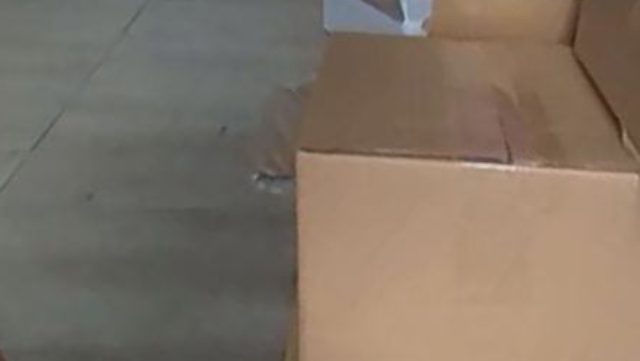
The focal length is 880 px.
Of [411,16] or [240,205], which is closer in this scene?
[411,16]

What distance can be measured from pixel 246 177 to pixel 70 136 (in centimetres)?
34.2

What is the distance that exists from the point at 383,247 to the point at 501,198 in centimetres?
7.6

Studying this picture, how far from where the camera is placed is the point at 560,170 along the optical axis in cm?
45.7

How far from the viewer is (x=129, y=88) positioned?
149.0cm

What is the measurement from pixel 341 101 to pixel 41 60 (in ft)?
3.57

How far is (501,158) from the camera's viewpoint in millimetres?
470

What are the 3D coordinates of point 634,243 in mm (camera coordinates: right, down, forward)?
(166, 32, 446)

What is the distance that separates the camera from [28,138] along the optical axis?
140.6 cm

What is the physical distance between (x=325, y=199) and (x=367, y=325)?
86 mm

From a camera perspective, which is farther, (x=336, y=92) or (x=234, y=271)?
(x=234, y=271)

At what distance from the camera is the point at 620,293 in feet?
1.53

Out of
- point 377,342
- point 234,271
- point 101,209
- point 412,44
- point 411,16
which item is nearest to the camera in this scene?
point 377,342

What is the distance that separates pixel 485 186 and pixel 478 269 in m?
0.05

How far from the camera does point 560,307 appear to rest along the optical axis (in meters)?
0.48

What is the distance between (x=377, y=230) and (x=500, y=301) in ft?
0.27

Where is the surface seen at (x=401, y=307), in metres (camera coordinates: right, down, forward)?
(0.048, 0.075, 0.512)

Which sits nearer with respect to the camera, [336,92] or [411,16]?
[336,92]

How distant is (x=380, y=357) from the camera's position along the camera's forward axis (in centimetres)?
53.0

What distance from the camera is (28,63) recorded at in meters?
1.62

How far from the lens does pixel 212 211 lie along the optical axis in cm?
113.8

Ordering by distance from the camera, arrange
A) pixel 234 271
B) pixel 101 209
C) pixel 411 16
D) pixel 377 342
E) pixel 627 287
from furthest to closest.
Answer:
pixel 101 209 → pixel 234 271 → pixel 411 16 → pixel 377 342 → pixel 627 287

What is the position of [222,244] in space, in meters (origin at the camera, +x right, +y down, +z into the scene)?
(-0.116, 0.079, 1.088)
